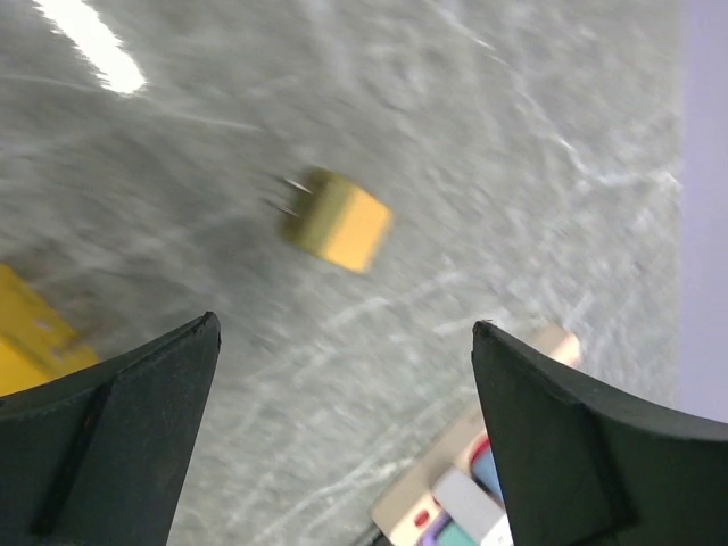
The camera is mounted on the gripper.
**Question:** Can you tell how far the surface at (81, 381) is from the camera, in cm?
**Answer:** 9.0 cm

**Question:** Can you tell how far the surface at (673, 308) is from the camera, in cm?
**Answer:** 63.4 cm

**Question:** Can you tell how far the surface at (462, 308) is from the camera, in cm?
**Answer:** 34.8 cm

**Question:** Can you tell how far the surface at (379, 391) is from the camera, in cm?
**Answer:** 32.9 cm

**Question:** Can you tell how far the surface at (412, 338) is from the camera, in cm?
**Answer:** 32.8 cm

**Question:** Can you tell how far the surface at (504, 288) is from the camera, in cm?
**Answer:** 37.1 cm

